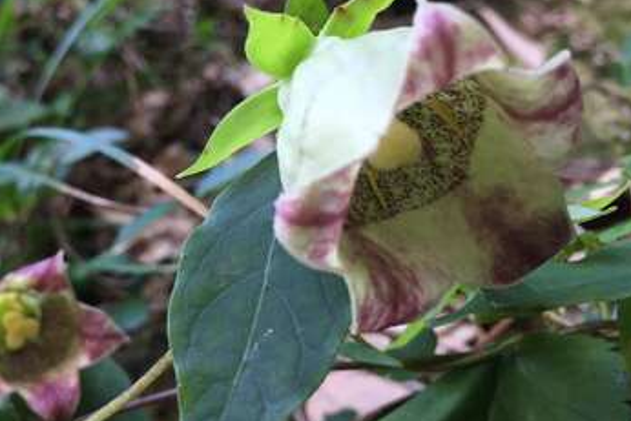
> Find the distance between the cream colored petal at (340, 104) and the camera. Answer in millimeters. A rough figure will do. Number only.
124
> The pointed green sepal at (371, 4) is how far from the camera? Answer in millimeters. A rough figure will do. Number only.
136
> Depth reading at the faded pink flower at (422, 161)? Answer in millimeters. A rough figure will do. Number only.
136
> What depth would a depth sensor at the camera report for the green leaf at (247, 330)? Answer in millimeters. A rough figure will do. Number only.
135
